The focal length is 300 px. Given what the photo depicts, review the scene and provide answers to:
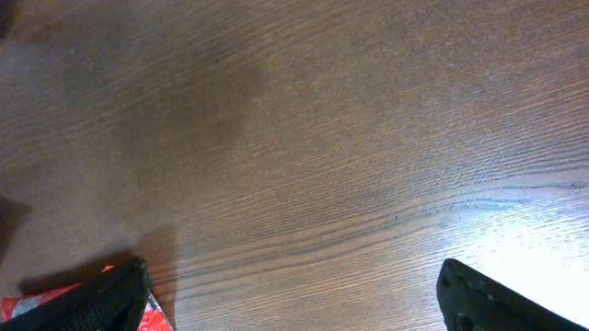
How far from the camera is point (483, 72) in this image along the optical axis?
0.21 metres

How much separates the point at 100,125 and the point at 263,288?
0.21m

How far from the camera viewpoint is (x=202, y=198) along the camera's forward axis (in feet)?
0.85

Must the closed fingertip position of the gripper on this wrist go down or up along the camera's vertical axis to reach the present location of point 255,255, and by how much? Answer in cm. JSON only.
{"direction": "down", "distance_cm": 4.2}

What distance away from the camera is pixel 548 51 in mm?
207

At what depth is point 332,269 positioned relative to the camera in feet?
0.80

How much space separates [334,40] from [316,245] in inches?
6.41

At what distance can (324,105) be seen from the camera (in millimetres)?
235

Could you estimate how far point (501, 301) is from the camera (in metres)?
0.07

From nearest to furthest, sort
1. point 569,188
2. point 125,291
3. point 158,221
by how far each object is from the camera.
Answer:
1. point 125,291
2. point 569,188
3. point 158,221

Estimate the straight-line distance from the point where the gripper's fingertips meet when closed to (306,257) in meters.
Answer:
0.16

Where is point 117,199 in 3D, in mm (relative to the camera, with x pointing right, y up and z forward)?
(-160, -32, 272)

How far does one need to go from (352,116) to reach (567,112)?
0.15 meters

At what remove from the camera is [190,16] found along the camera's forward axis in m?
0.25

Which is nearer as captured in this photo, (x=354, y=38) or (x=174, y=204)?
(x=354, y=38)

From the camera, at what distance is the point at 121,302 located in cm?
8.0

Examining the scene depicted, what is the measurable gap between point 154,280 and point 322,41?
0.839ft

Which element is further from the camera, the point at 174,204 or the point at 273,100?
the point at 174,204

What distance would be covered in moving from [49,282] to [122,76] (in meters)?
0.22

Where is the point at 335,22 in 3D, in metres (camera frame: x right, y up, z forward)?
(0.034, 0.109, 0.229)

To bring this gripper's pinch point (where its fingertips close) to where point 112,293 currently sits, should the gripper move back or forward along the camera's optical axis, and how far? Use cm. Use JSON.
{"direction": "back", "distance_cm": 1.9}

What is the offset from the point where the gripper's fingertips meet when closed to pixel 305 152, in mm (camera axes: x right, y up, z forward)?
(11, 45, 145)

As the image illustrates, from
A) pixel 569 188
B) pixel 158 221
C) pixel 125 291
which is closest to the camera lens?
pixel 125 291

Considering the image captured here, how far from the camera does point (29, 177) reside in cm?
28.7

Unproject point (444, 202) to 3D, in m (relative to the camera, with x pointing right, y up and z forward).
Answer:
(0.116, -0.029, 0.226)
